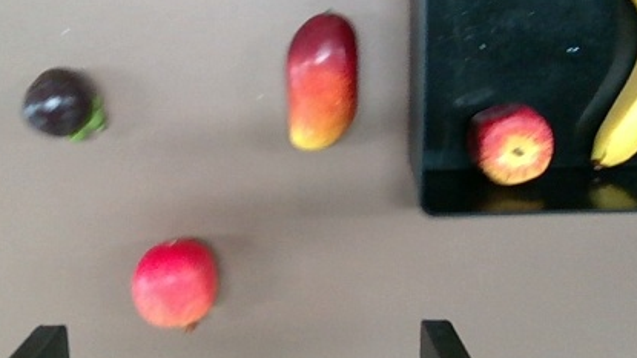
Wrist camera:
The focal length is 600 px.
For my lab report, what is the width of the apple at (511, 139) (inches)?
It's about 2.8 inches across.

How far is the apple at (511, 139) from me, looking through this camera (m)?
About 0.503 meters.

